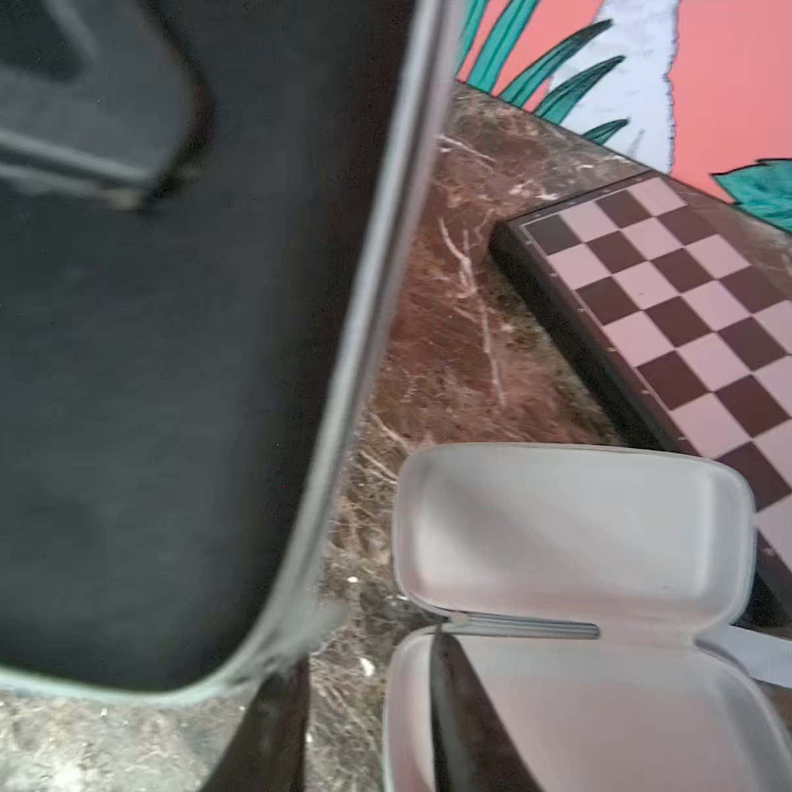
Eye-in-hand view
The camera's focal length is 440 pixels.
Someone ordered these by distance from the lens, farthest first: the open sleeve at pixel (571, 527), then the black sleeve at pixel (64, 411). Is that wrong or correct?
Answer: Correct.
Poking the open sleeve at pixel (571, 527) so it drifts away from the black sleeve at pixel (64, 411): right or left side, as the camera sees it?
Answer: Left.
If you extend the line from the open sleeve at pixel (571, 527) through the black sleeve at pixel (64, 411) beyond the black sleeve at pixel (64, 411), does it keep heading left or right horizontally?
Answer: Left.
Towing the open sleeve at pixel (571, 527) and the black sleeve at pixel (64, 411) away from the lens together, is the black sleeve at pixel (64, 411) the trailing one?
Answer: Yes.
